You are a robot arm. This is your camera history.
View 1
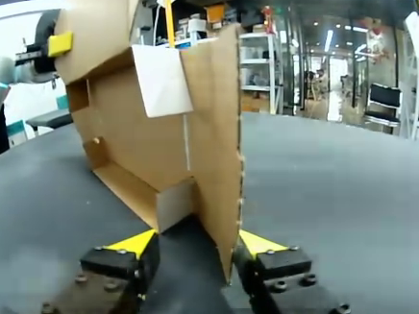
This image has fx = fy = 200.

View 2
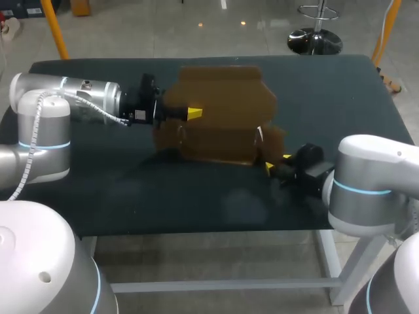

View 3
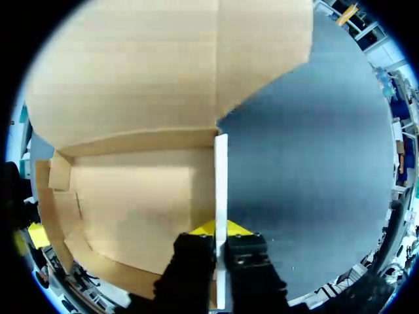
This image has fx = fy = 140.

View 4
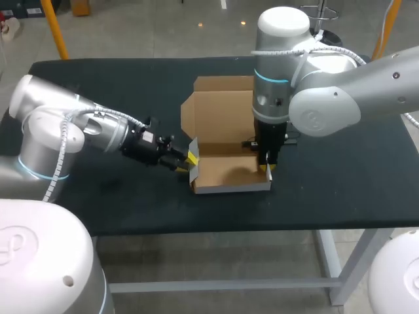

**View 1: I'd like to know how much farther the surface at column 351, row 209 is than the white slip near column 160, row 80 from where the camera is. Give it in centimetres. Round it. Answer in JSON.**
{"answer_cm": 5}

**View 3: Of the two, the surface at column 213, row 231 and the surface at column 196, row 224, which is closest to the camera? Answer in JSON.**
{"answer": "surface at column 213, row 231"}

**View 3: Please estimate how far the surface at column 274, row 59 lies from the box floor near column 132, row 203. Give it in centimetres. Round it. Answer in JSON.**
{"answer_cm": 21}

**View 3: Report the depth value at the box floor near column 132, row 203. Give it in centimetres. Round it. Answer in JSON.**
{"answer_cm": 11}

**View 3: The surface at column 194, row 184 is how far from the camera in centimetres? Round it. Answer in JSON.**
{"answer_cm": 11}

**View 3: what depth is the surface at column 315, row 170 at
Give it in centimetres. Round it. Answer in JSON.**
{"answer_cm": 11}

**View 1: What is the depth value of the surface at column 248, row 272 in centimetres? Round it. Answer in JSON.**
{"answer_cm": 8}

